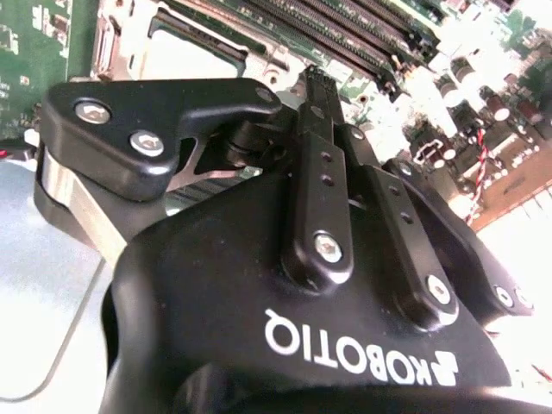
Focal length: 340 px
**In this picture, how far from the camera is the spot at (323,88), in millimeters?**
roughly 156 mm

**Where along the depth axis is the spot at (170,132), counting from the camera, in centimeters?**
roughly 9.2 cm

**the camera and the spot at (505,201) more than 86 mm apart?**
yes

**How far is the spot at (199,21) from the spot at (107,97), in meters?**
roughly 0.070 m

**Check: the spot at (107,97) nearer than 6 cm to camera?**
no

